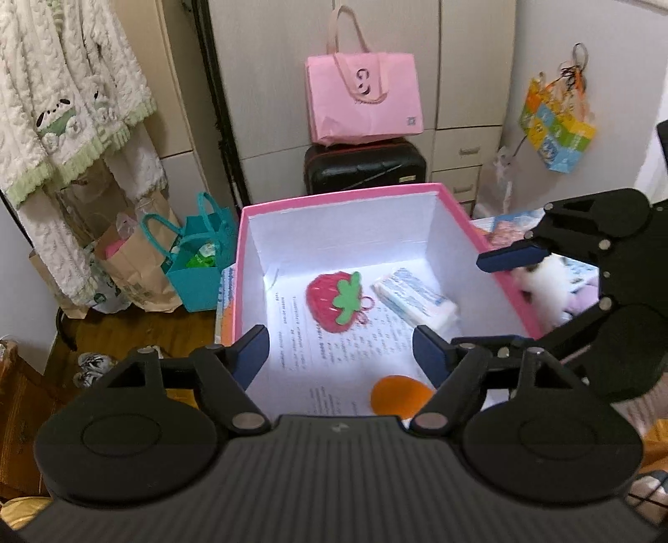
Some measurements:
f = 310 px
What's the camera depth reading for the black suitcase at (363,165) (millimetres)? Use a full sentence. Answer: The z-distance from the camera to the black suitcase at (363,165) is 851 millimeters.
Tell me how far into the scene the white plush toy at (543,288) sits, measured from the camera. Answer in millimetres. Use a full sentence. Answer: The white plush toy at (543,288) appears at a camera distance of 268 millimeters.
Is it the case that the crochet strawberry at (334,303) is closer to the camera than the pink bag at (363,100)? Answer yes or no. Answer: yes
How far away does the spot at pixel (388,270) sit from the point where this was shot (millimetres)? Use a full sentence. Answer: The picture puts the spot at pixel (388,270) at a depth of 370 millimeters.
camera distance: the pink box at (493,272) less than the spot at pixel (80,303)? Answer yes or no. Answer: yes
